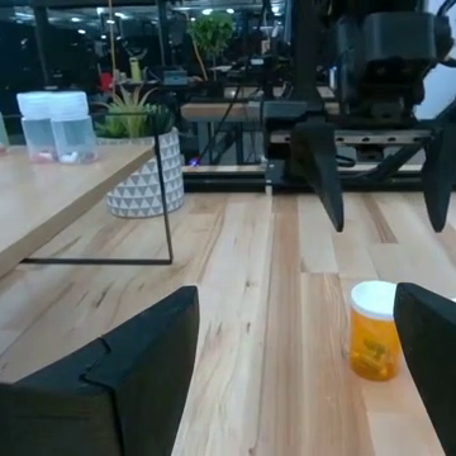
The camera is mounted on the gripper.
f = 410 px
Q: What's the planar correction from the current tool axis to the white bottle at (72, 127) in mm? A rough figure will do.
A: left 178, up 19
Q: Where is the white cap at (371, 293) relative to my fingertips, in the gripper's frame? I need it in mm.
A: right 75, down 93, forward 179
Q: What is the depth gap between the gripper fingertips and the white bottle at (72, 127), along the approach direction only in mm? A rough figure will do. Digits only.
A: 279
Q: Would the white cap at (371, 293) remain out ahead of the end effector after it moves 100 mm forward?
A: yes
